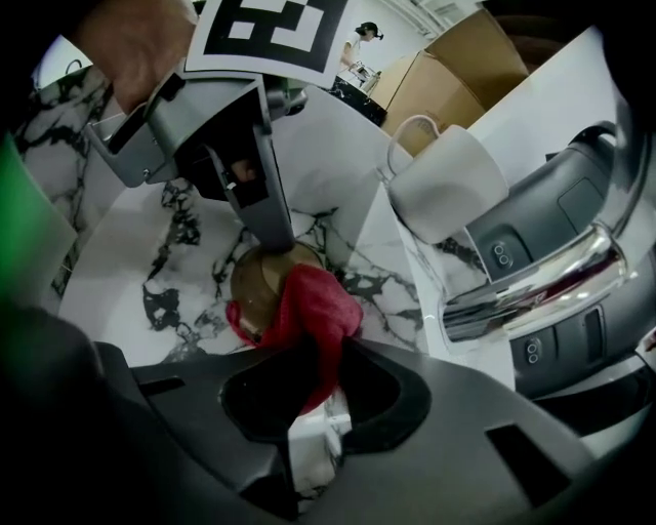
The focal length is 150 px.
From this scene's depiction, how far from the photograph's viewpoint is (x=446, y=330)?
0.310 ft

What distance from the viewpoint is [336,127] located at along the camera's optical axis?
146 millimetres

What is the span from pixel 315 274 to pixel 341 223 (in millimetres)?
125

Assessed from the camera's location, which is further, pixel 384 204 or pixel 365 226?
pixel 365 226

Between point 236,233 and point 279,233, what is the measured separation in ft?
0.34

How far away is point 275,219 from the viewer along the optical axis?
104 millimetres

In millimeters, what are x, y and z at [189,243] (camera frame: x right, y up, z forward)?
(-160, 19, 139)

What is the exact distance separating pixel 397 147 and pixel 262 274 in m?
0.21

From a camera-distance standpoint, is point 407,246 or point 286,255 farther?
point 286,255

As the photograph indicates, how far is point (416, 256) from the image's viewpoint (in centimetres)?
12.2

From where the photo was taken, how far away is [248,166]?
75 mm

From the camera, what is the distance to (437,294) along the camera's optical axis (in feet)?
0.37

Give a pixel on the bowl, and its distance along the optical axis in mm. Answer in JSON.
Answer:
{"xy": [257, 290], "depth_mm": 124}

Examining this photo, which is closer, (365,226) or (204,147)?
(204,147)

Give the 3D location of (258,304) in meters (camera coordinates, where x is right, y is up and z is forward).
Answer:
(-0.060, -0.037, 0.122)

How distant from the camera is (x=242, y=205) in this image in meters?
0.09

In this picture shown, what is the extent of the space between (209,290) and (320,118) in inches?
8.72

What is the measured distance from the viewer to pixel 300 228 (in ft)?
0.80

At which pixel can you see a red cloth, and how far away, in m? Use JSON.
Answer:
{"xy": [309, 314], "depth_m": 0.111}
